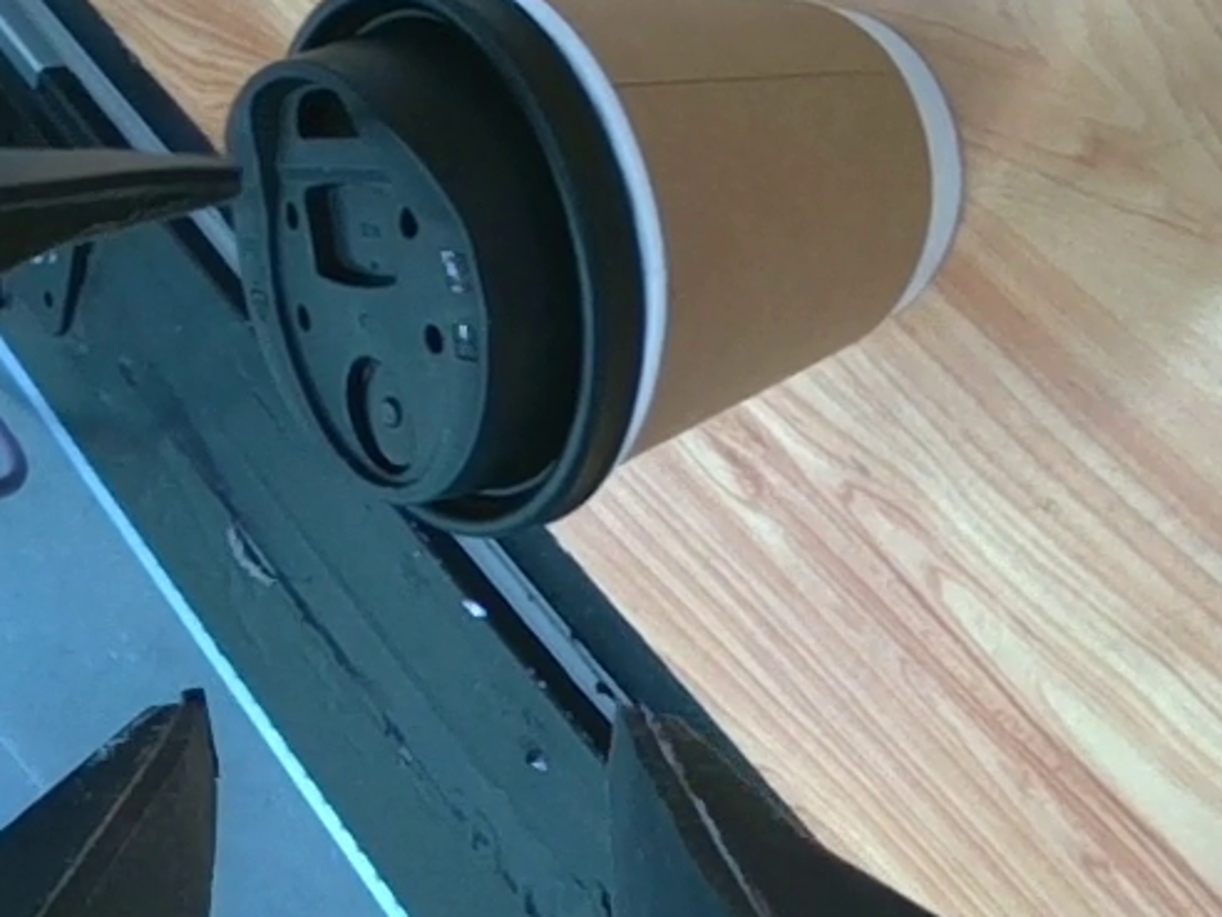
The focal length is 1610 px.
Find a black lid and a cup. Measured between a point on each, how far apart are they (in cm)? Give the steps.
Black lid: pixel (438, 207), depth: about 22.0 cm
Cup: pixel (602, 190), depth: about 21.8 cm
Offset in the image plane: about 2.2 cm
Depth offset = 22.0 - 21.8 = 0.2 cm
Straight-line distance = sqrt(offset in the image plane^2 + depth offset^2) = sqrt(2.2^2 + 0.2^2) = 2.2 cm
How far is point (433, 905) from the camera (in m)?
0.486
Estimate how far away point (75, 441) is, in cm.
59.4
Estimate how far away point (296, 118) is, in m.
0.243
